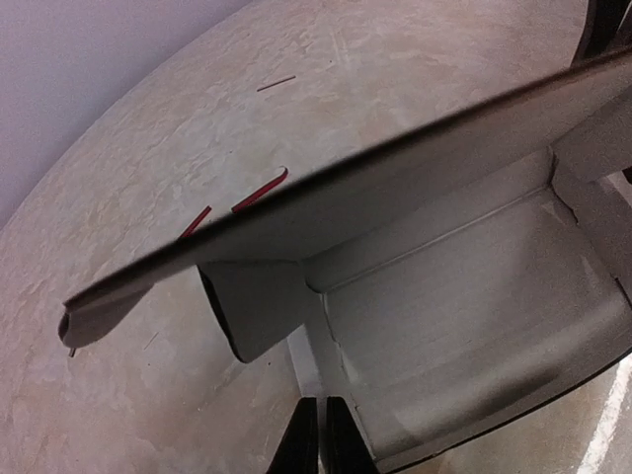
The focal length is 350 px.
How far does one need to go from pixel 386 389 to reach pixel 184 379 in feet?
0.307

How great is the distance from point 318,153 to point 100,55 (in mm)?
405

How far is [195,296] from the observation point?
0.570 feet

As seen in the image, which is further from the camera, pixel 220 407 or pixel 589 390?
pixel 220 407

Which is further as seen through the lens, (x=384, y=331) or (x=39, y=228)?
(x=39, y=228)

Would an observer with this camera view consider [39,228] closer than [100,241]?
No

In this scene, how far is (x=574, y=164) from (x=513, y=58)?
16.6cm

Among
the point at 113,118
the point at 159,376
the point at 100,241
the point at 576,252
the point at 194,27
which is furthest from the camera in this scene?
the point at 194,27

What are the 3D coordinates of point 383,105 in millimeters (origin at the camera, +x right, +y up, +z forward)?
(44, 88, 219)

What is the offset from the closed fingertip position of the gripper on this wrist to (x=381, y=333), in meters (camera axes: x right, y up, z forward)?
(0.024, 0.014, 0.036)

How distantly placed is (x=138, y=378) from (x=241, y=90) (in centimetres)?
25.0

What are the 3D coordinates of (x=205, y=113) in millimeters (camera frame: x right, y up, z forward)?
(-99, 111, 287)

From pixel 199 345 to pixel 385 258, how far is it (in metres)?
0.096

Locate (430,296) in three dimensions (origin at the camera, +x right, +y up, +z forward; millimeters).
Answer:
(44, -23, 131)

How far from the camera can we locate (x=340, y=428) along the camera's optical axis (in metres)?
0.075

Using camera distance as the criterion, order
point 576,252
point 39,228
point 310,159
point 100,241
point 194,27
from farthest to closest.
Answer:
point 194,27 → point 39,228 → point 100,241 → point 310,159 → point 576,252

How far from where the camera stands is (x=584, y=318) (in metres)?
0.105

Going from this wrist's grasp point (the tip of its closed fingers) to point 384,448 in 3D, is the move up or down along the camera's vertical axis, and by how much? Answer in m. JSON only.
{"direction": "down", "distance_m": 0.025}

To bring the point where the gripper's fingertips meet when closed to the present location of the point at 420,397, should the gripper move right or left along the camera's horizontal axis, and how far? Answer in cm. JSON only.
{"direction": "right", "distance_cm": 3.6}

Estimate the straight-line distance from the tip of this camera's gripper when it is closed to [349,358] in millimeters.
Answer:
37

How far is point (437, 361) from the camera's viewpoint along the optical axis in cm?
11.8

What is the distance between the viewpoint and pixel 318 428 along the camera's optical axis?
79 mm

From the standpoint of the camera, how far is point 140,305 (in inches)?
7.13

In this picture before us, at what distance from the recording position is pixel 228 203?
206 mm

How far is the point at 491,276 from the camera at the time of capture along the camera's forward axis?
0.127 metres

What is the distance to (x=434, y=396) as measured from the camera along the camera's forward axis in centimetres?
11.2

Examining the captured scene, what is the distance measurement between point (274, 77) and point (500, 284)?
25.6 centimetres
